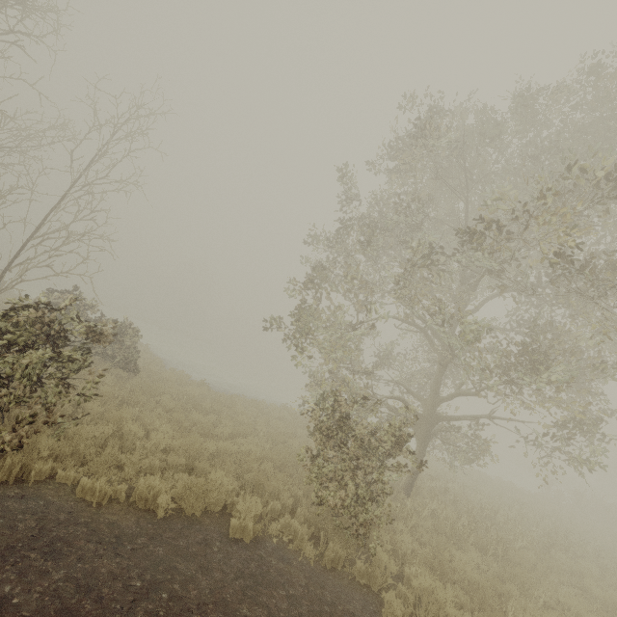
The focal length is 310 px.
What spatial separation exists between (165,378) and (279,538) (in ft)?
35.8

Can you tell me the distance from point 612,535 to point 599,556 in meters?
8.01

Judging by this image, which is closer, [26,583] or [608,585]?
[26,583]

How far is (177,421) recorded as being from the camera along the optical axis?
9320 millimetres

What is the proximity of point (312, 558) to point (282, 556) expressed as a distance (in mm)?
567

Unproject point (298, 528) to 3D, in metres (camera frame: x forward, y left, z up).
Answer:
(6.31, 0.21, -4.50)

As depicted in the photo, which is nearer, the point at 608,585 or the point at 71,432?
the point at 71,432

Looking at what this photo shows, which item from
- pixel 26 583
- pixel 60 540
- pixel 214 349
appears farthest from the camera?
pixel 214 349

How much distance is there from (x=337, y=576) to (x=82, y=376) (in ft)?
31.4

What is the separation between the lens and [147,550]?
461 cm

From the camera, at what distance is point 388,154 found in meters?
10.8

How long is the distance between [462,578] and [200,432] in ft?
24.5

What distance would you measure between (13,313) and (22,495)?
301 cm

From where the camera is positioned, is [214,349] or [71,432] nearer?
[71,432]

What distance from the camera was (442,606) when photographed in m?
5.03

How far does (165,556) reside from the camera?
4.62 meters

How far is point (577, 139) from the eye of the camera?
915 centimetres

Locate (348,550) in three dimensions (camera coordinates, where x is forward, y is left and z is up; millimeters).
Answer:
(6090, -790, -4786)

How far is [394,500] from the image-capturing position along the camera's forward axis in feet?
32.7

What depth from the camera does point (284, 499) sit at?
716 centimetres

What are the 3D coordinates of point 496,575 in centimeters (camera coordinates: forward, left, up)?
(745, -455, -644)

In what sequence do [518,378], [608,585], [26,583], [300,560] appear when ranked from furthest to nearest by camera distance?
[608,585], [518,378], [300,560], [26,583]
